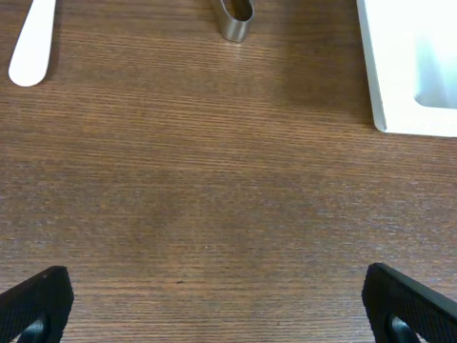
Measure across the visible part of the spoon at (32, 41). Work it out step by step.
Actual size ≈ 2.1 cm
Opposite edges: (19, 38), (50, 46)
Size in the image = √((50 - 19)² + (46 - 38)²) = 32 px
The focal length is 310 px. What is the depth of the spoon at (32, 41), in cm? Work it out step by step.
Distance = focal length × actual size / size in the image = 310 × 2.1 / 32 = 20.3 cm
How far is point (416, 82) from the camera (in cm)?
21.6
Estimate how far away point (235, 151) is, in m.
0.192
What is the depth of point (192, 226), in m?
0.176
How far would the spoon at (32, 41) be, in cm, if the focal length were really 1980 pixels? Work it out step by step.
Distance = focal length × actual size / size in the image = 1980 × 2.1 / 32 = 129.9 cm
